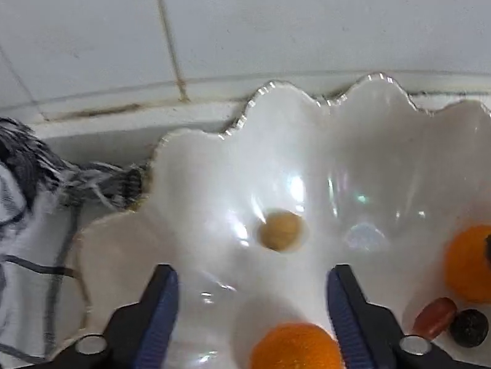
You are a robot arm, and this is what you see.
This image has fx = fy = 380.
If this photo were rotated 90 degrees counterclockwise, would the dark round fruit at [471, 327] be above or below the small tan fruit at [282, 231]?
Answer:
above
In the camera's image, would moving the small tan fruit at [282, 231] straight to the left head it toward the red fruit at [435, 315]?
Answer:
no
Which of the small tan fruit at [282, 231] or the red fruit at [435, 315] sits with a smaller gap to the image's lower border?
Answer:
the red fruit
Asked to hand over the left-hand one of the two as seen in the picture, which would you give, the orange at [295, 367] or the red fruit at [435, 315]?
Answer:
the orange
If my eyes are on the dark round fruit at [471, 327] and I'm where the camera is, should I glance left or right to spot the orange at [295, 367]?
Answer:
left
